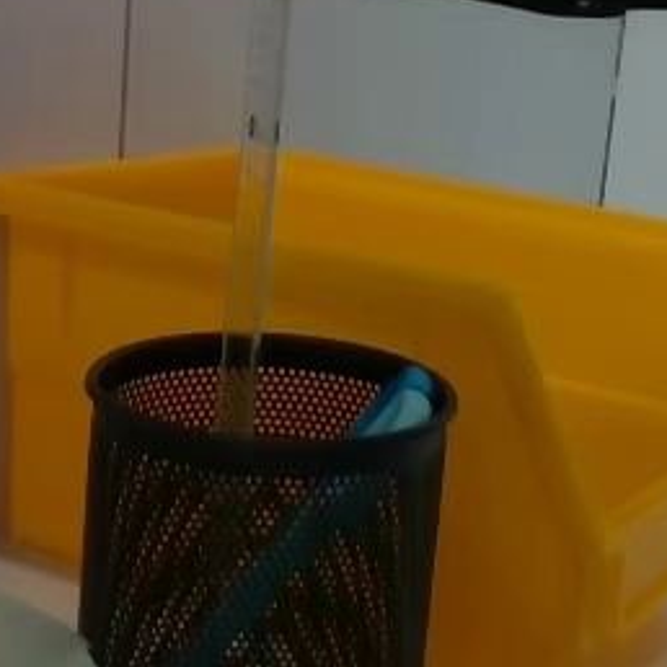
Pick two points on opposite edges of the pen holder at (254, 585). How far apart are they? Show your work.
Physical span ≈ 7.5 cm
Opposite edges: (80, 601), (427, 614)
Span in pixels = √((427 - 80)² + (614 - 601)²) = 347 px
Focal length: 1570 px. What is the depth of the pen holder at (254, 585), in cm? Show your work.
Depth = focal length · physical span / span in pixels = 1570 · 7.5 / 347 = 33.9 cm
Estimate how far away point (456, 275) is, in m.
0.406
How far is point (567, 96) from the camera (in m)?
0.828
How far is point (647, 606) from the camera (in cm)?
43.3
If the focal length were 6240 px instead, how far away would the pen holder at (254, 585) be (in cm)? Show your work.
Depth = focal length · physical span / span in pixels = 6240 · 7.5 / 347 = 134.9 cm
